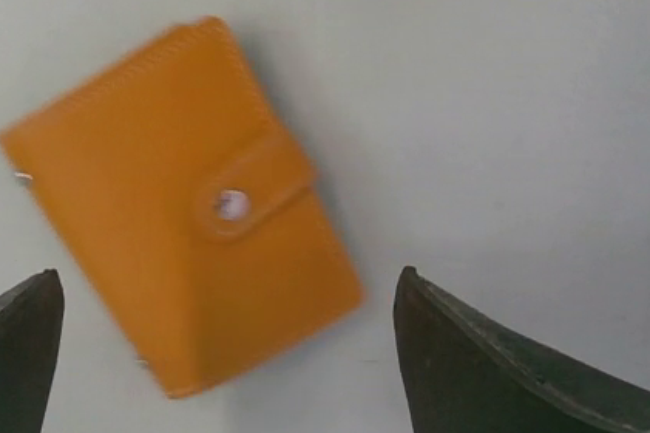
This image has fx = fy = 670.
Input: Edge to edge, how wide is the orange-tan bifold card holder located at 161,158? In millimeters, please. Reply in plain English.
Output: Width-wise, the orange-tan bifold card holder located at 161,158 comes in at 76 mm.
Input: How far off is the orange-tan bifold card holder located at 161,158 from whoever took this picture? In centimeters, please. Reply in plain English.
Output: The camera is separated from the orange-tan bifold card holder located at 161,158 by 19.8 cm.
